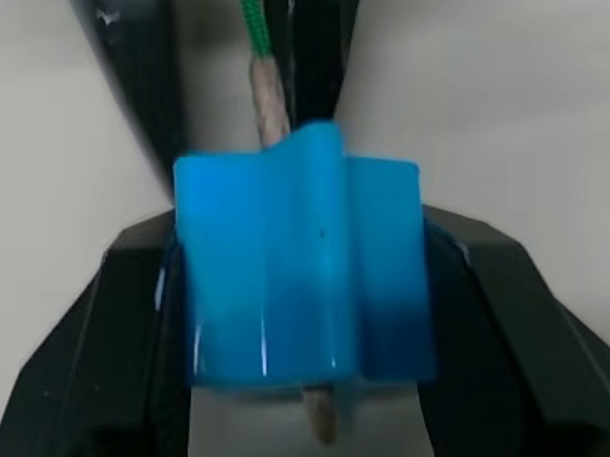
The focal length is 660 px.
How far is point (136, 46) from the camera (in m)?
0.091
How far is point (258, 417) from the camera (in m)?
0.094
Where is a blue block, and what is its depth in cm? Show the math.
Location: (304, 267)
Edges: (292, 133), (313, 385)
Apparent size = √((313 − 292)² + (385 − 133)²) = 253 px
Real size ≈ 3.1 cm
Depth = focal length × real size ÷ apparent size = 660 × 3.1 ÷ 253 = 8.1 cm
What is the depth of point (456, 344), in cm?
7.3
